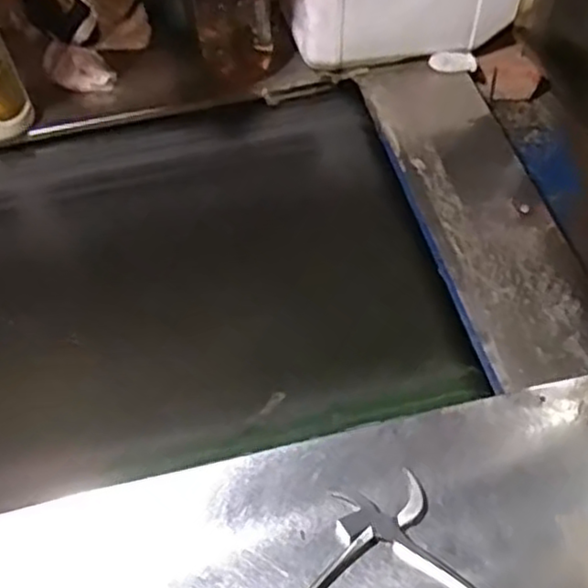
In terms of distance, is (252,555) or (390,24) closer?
(252,555)

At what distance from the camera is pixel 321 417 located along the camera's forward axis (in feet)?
2.045

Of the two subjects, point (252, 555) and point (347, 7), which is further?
point (347, 7)

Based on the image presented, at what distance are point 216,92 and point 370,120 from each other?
21.2 cm

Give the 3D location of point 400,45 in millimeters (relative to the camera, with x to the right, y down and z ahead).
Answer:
(132, -290, 904)

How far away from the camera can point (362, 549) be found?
0.522m

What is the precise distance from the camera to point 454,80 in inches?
36.11

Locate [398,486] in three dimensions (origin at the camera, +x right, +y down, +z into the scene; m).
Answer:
(0.085, 0.157, 0.546)

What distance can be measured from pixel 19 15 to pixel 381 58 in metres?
0.474

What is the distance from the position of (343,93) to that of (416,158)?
0.510ft

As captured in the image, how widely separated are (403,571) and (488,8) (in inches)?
26.93

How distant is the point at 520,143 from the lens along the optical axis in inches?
35.34

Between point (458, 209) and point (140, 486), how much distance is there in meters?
0.428

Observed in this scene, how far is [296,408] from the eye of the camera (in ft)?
2.080

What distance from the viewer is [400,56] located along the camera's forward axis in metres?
0.913

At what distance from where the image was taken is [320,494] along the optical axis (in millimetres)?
551

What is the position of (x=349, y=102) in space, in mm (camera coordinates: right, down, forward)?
(71, -223, 902)

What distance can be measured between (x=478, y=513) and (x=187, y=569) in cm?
23.4

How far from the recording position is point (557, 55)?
36.45 inches

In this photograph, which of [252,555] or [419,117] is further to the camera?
[419,117]

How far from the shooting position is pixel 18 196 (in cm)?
84.8
